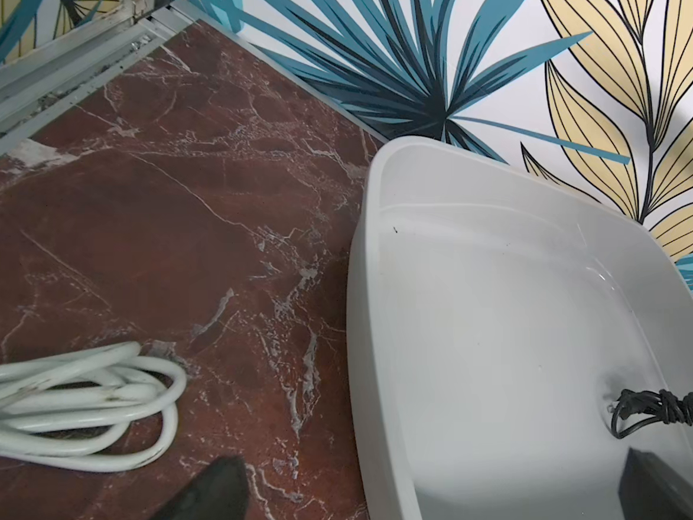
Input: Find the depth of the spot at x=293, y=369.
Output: about 0.294 m
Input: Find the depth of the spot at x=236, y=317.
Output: about 0.296 m
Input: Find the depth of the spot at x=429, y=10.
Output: about 0.377 m
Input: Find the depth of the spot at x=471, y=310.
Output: about 0.376 m
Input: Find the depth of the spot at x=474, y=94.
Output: about 0.416 m
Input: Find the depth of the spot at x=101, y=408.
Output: about 0.229 m
